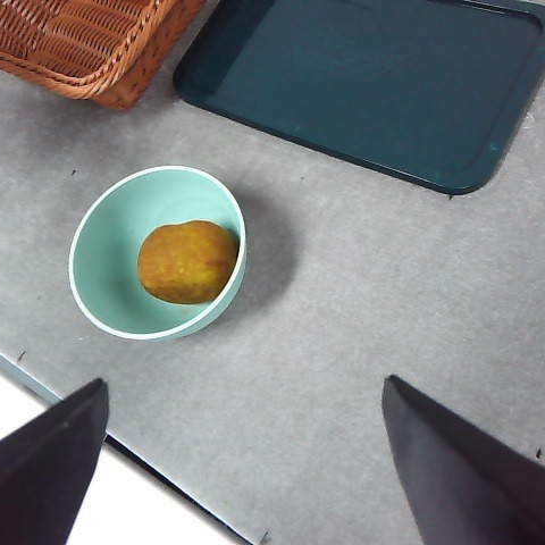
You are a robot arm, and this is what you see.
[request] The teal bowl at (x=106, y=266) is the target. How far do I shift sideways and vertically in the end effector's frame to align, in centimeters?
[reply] Left: 9.8cm and down: 5.5cm
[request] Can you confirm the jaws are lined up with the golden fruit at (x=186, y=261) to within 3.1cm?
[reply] No
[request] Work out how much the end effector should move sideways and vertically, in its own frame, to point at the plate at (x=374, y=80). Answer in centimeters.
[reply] Right: 9.7cm and up: 6.6cm
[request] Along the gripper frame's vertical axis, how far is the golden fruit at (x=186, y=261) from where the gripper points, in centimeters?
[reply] Down: 4.2cm
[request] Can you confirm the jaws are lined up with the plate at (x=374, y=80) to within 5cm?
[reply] No
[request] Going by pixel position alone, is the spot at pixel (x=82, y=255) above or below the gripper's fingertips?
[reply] Above
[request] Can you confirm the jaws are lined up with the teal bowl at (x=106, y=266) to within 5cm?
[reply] No
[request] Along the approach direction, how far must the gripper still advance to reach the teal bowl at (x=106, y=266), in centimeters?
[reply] 23.2cm
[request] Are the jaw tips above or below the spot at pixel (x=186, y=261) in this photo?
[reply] Below
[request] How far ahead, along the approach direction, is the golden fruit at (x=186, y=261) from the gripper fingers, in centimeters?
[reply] 20.5cm
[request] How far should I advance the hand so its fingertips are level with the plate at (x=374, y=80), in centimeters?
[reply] 31.1cm
